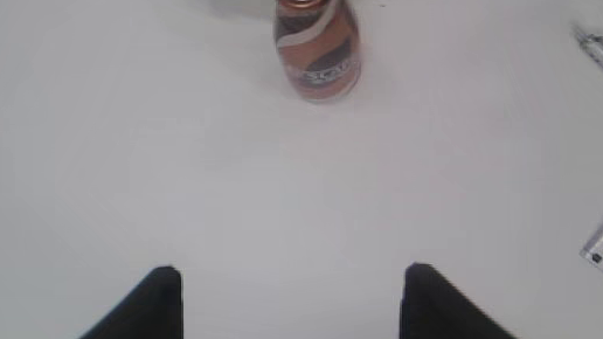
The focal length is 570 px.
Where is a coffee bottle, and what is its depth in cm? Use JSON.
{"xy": [317, 34], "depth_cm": 34.5}
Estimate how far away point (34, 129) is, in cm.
48.5
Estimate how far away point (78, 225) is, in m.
0.46
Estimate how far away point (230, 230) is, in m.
0.43
